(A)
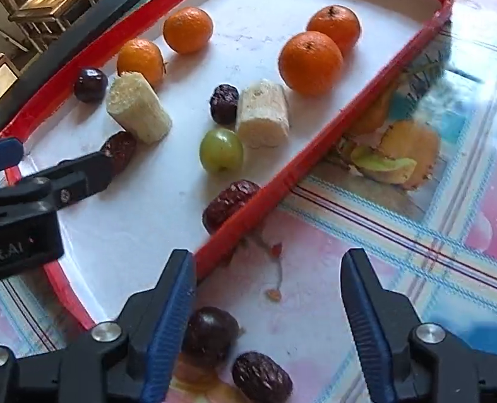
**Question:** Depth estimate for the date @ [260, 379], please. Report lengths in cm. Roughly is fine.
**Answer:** 14

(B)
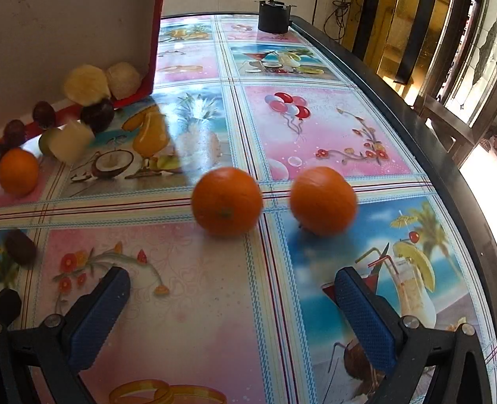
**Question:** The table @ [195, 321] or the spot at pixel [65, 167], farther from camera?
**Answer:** spot at pixel [65, 167]

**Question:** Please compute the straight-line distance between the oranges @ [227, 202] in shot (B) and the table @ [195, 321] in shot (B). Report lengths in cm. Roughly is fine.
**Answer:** 5

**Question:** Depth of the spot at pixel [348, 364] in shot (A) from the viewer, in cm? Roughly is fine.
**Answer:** 14

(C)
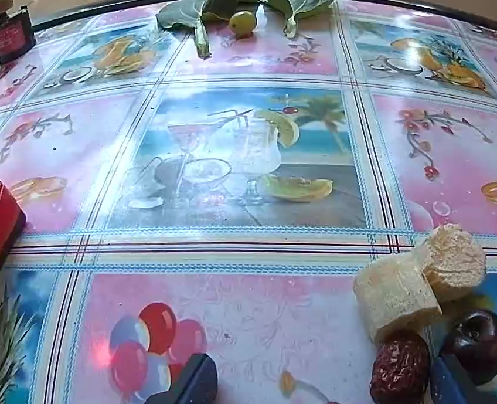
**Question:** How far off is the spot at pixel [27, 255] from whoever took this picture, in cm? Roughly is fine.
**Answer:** 15

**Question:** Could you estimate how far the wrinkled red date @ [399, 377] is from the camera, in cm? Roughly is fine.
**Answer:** 9

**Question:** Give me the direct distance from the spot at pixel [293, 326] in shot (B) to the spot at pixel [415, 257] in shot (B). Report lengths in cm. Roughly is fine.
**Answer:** 9

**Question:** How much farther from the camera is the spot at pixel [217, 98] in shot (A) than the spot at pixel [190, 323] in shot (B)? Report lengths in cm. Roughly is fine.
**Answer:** 11

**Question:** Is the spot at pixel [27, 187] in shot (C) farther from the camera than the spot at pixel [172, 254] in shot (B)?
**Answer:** Yes

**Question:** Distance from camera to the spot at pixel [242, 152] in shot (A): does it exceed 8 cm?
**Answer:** Yes

